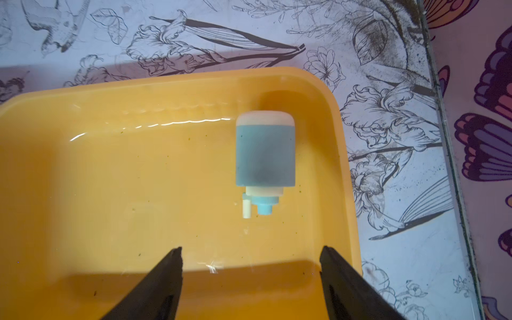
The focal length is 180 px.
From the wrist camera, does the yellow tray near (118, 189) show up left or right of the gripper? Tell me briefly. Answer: Hmm, left.
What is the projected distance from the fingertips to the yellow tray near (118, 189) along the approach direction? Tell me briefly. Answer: Roughly 132 mm ahead of the tips.
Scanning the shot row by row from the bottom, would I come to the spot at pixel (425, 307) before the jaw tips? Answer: Yes.
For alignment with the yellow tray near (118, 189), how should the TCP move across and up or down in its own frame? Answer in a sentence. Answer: Move the gripper 179 mm to the left and 55 mm down.
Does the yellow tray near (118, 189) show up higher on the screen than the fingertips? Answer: Yes.
